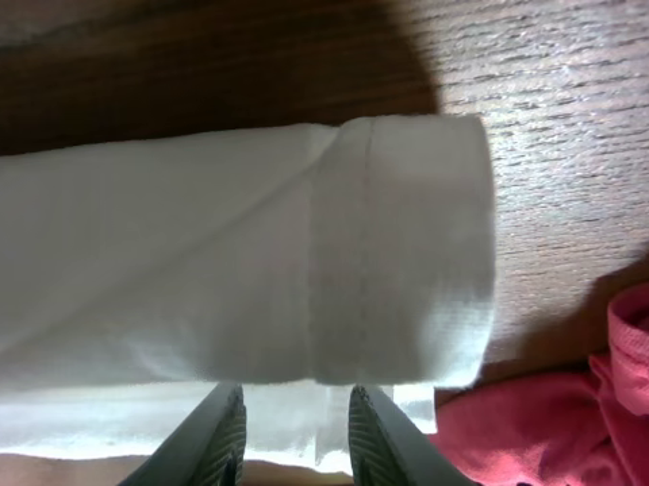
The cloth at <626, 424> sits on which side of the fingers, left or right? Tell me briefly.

It's right for the cloth at <626, 424>.

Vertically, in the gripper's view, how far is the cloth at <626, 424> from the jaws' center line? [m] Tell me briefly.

About 0.035 metres down.

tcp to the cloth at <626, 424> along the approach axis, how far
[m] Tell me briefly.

Approximately 0.026 metres.

